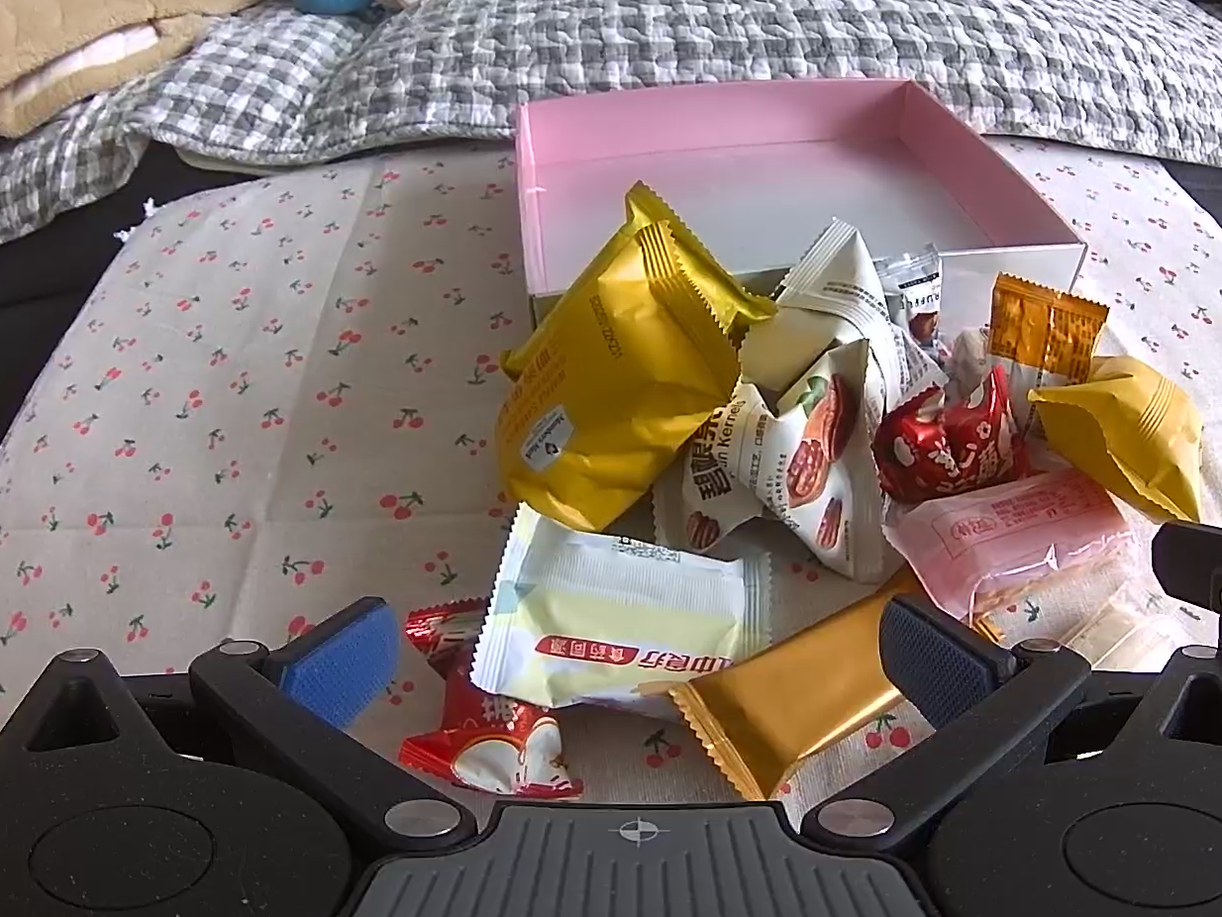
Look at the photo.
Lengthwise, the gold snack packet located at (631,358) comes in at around 3 inches.
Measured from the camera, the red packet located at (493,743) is 7 inches away.
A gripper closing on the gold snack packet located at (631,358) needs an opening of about 2 inches.
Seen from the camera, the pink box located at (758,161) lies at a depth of 17 inches.
